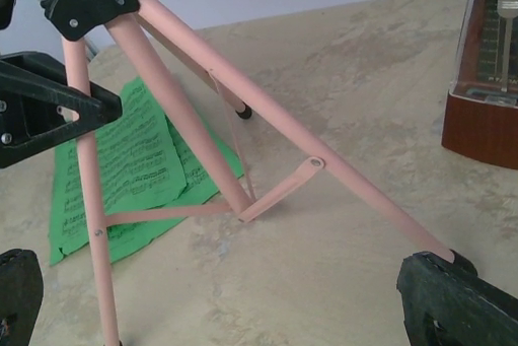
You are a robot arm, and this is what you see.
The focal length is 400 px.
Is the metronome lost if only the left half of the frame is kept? Yes
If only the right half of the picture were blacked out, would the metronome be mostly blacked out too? Yes
